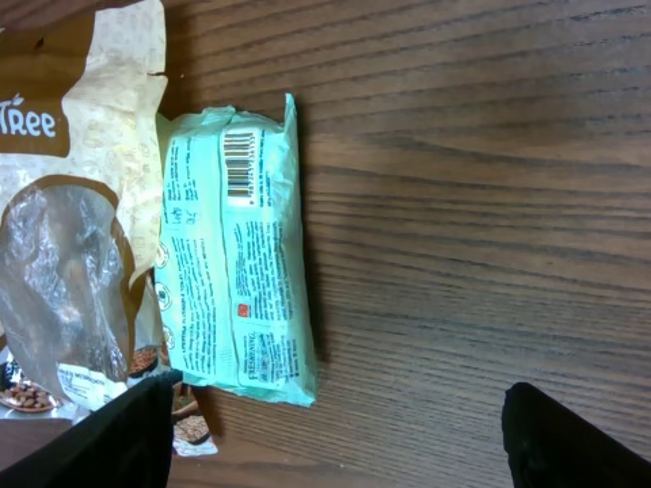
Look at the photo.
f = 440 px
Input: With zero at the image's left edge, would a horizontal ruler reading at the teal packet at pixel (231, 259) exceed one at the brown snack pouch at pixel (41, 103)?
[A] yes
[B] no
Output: [A] yes
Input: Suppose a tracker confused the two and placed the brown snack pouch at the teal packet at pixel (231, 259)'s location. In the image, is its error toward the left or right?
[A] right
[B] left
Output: [A] right
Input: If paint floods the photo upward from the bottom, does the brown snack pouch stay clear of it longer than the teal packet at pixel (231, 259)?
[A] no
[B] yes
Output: [B] yes
